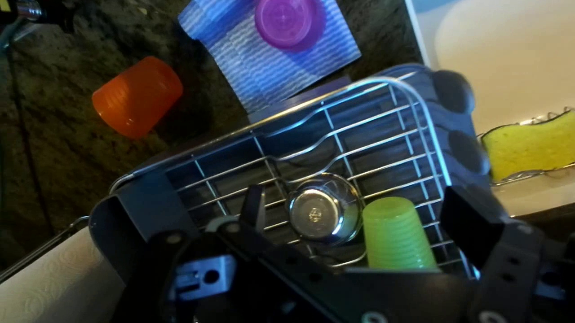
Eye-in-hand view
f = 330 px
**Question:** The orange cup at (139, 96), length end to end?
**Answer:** 4.0 inches.

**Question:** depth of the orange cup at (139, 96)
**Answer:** 15.1 inches.

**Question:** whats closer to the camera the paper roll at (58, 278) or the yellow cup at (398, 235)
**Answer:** The yellow cup.

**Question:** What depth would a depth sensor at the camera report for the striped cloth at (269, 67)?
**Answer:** 15.9 inches.

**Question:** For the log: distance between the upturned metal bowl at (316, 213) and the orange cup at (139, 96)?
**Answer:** 9.6 inches.

